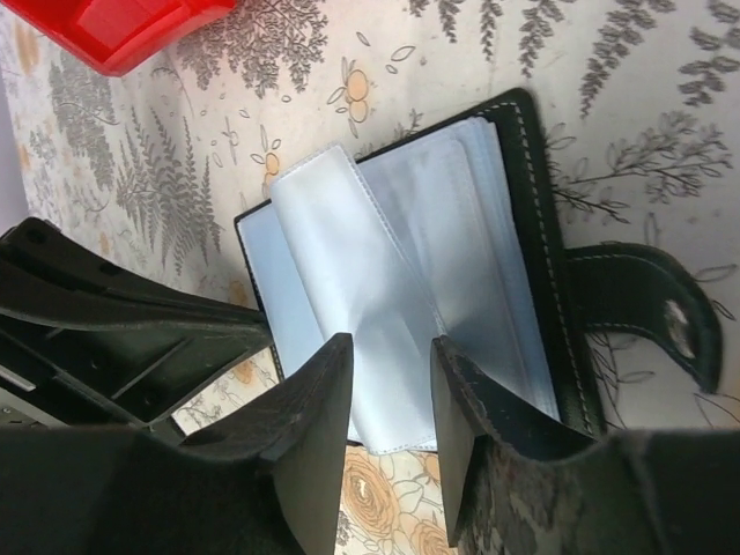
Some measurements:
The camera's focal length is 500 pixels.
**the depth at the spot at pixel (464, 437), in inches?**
3.1 inches

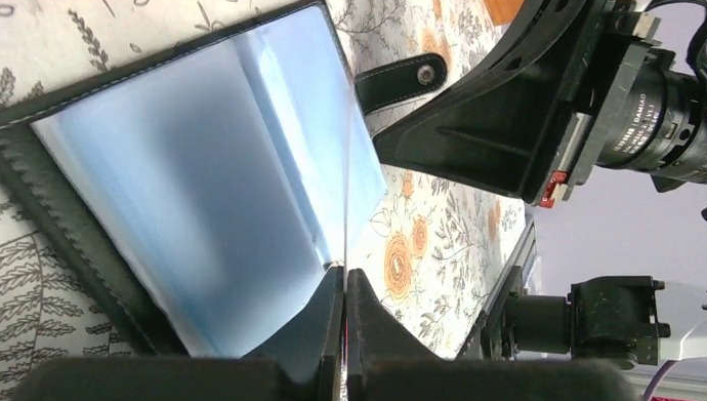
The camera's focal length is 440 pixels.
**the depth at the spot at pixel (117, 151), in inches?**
4.4 inches

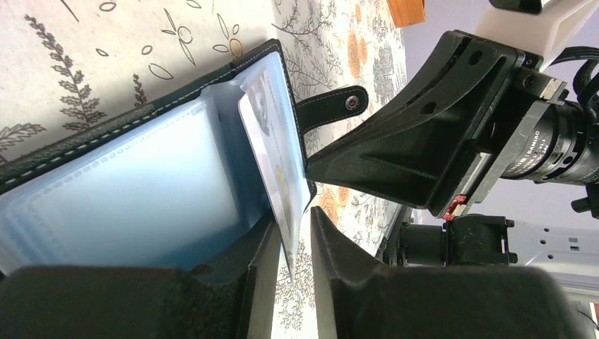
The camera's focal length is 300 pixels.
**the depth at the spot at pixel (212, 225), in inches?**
4.8 inches

